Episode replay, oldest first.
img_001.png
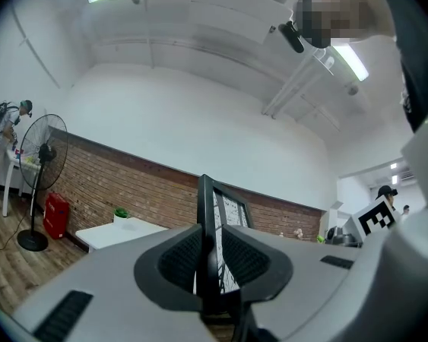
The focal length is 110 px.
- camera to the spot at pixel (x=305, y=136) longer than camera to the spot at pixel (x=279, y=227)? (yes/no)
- yes
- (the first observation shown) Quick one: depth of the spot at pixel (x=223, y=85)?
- The estimated depth of the spot at pixel (x=223, y=85) from the camera is 169 cm.
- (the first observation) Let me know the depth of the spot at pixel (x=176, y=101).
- The spot at pixel (x=176, y=101) has a depth from the camera of 140 cm.
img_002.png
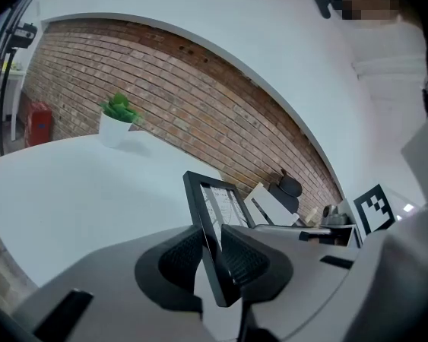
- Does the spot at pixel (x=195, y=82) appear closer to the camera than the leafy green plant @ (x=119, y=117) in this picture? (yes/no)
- no
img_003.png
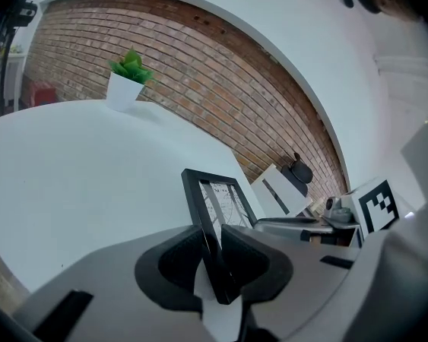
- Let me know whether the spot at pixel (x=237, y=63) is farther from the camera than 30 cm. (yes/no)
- yes
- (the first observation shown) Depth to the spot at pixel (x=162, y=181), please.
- Measured from the camera, the spot at pixel (x=162, y=181) is 126 cm away.
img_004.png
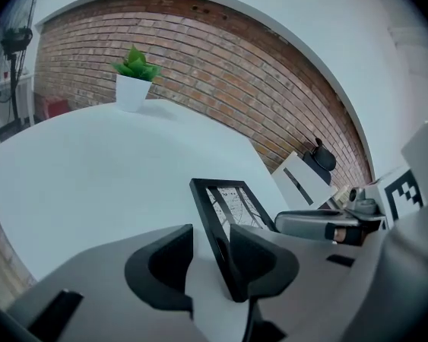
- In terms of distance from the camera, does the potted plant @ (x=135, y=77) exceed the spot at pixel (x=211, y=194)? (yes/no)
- yes
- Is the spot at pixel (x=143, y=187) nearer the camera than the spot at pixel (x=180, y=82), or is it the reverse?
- Comparing how far the spot at pixel (x=143, y=187) and the spot at pixel (x=180, y=82) are from the camera, the nearer is the spot at pixel (x=143, y=187).
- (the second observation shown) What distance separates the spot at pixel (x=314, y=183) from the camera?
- The image puts the spot at pixel (x=314, y=183) at a depth of 113 cm.
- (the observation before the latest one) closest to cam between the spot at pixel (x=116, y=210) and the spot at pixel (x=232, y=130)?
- In the depth comparison of the spot at pixel (x=116, y=210) and the spot at pixel (x=232, y=130), the closer one is the spot at pixel (x=116, y=210).
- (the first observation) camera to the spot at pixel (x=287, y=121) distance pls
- In camera coordinates, the spot at pixel (x=287, y=121) has a depth of 187 cm.
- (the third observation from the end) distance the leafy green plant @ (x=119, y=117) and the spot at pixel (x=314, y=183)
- Measured point to point, the leafy green plant @ (x=119, y=117) and the spot at pixel (x=314, y=183) are 174 cm apart.
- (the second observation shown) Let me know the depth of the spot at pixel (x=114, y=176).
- From the lens, the spot at pixel (x=114, y=176) is about 22 cm away.
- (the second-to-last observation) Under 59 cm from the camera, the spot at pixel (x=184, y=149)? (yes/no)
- yes
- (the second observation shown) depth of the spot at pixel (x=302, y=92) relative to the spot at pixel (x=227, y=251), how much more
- Along the optical axis, the spot at pixel (x=302, y=92) is offset behind the spot at pixel (x=227, y=251) by 51 cm.
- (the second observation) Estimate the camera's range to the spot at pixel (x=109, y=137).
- The range from the camera to the spot at pixel (x=109, y=137) is 27 cm.
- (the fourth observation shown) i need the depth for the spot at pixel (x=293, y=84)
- From the lens, the spot at pixel (x=293, y=84) is about 54 cm away.
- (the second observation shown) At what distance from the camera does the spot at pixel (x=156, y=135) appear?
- The distance between the lens and the spot at pixel (x=156, y=135) is 69 cm.
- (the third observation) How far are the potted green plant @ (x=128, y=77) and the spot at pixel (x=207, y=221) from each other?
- The distance from the potted green plant @ (x=128, y=77) to the spot at pixel (x=207, y=221) is 38 cm.
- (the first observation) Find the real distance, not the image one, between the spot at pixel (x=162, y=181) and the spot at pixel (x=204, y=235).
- Measured point to point, the spot at pixel (x=162, y=181) and the spot at pixel (x=204, y=235) are 129 cm apart.
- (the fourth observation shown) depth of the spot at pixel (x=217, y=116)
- The z-distance from the camera to the spot at pixel (x=217, y=116) is 67 cm.
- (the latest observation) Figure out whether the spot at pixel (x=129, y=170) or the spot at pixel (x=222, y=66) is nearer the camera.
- For the spot at pixel (x=222, y=66) versus the spot at pixel (x=129, y=170), closer to the camera is the spot at pixel (x=129, y=170).
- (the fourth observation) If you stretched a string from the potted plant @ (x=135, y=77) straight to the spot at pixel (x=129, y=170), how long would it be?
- From the potted plant @ (x=135, y=77) to the spot at pixel (x=129, y=170) it is 27 cm.
